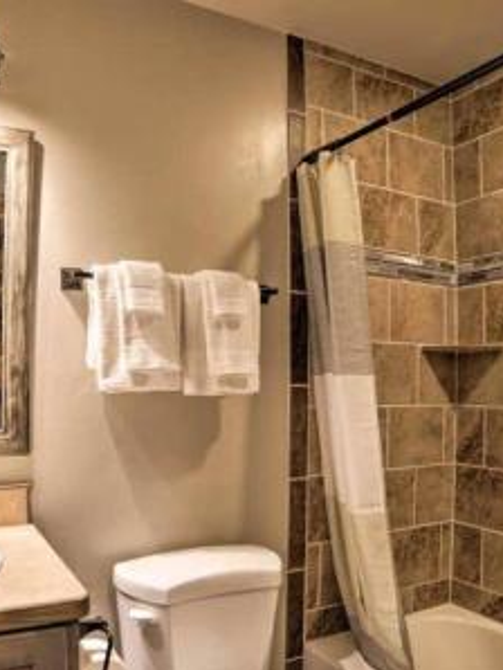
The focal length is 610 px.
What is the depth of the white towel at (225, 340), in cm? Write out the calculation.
Edges: (220, 270), (222, 396)
True size: about 35.8 cm
Apparent size = sqrt((222 - 220)^2 + (396 - 270)^2) = 126 px
Depth = focal length * true size / apparent size = 610 * 35.8 / 126 = 173.3 cm
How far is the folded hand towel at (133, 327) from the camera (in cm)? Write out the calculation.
Edges: (133, 260), (133, 392)
True size: about 34.9 cm
Apparent size = 392 - 260 = 132 px
Depth = focal length * true size / apparent size = 610 * 34.9 / 132 = 161.3 cm
